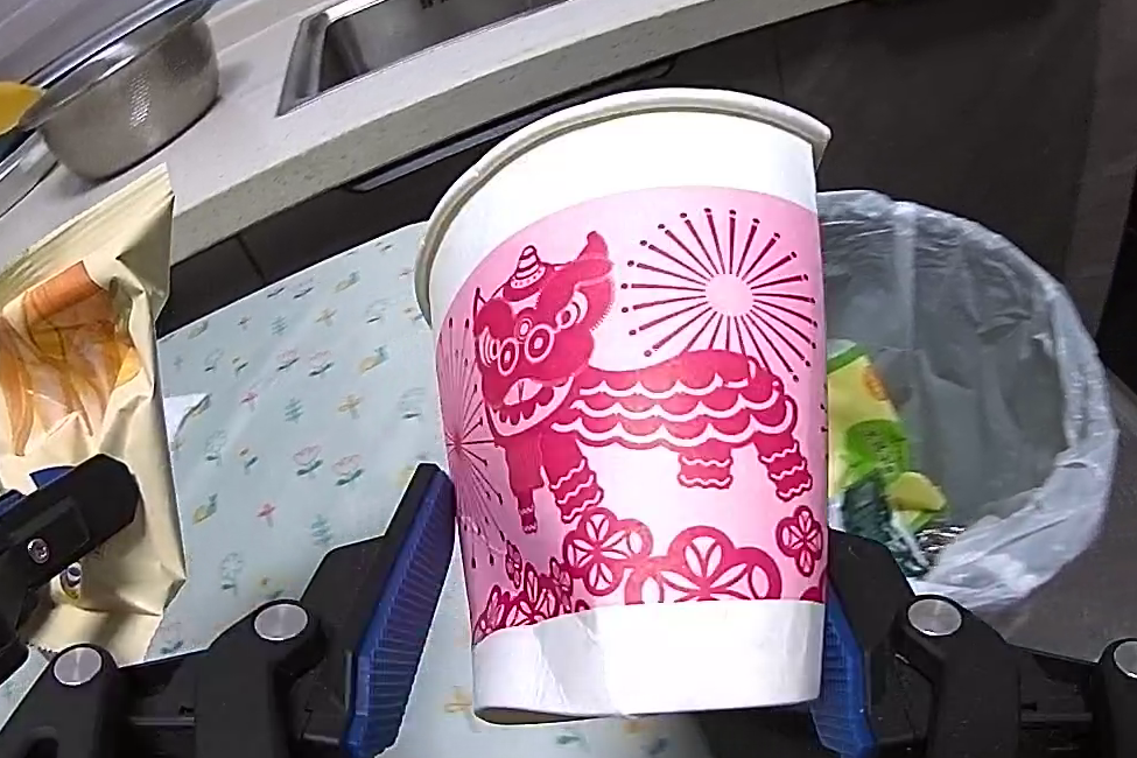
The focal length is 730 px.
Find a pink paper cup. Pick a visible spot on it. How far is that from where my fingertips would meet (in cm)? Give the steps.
Where the fingertips would meet: pixel (613, 502), depth ~ 12.9 cm
Pink paper cup: pixel (618, 283), depth ~ 9.1 cm
Ahead = object depth - fingertip depth = 9.1 - 12.9 = -3.8 cm
Right of the fingertips ~ 0.0 cm
Down from the fingertips ~ -3.9 cm
Total distance = sqrt(ahead**2 + right**2 + down**2) = sqrt((-3.8)**2 + 0.0**2 + (-3.9)**2) = 5.4 cm
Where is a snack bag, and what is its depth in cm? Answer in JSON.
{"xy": [55, 346], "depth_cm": 15.9}
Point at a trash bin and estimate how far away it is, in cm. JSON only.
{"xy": [988, 363], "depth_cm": 39.3}
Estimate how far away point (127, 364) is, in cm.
15.7
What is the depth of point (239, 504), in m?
0.35
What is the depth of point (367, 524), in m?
0.32
